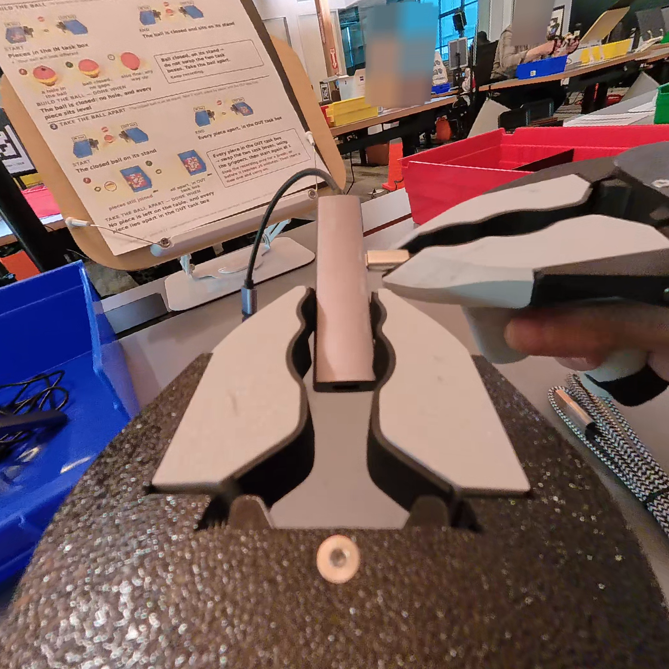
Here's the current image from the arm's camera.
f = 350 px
Operator: I want to know how far the hub at pixel (341, 293) is from point (426, 287). A rough figure will do.
Robot: About 3 cm, straight-line.
Operator: The blue bin at pixel (18, 337) vs the hub at pixel (341, 293), which is nearer the lens?
Robot: The hub is nearer the lens.
Operator: Could you estimate how far point (476, 89) is from the camera? A rough figure will do.
Robot: It's roughly 312 cm from the lens.
Operator: What's the z-distance of point (426, 287) from the camera? A rough figure will do.
Robot: Looks like 13 cm.
Operator: Need depth of point (609, 37) from the camera. A rough figure will do.
Robot: The camera is 328 cm from point (609, 37).
Operator: Report the depth difference of point (648, 17) with respect to point (437, 186). A rough figure will do.
Robot: Close to 277 cm.
